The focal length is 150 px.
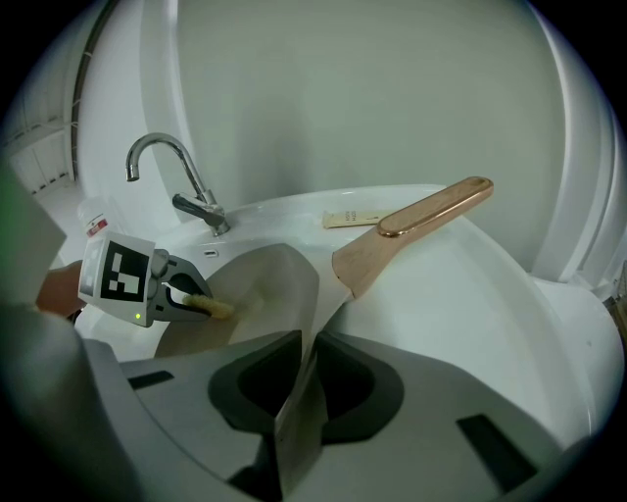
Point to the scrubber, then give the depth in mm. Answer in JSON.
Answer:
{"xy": [216, 310], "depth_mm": 208}

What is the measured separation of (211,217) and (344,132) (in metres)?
0.372

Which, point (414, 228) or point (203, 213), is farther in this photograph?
point (203, 213)

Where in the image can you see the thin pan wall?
(285, 285)

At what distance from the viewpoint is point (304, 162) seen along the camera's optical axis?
0.372 meters

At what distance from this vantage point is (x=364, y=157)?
334 millimetres

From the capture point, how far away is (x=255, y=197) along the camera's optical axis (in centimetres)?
45.5

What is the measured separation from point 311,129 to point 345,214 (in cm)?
26.4

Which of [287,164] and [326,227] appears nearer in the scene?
[326,227]

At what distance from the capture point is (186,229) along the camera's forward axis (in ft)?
1.279

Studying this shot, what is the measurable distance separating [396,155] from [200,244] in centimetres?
54.0

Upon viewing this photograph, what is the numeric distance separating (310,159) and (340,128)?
11.3cm

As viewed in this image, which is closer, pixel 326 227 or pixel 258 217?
pixel 326 227

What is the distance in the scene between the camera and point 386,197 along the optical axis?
0.833 feet

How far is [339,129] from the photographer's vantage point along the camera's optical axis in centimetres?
30.9

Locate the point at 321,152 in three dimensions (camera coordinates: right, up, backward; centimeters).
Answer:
(2.5, 26.9, -35.0)

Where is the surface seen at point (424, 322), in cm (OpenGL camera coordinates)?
(9.3, -5.7, -9.9)

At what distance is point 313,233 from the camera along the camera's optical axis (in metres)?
0.258

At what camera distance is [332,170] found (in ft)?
1.214
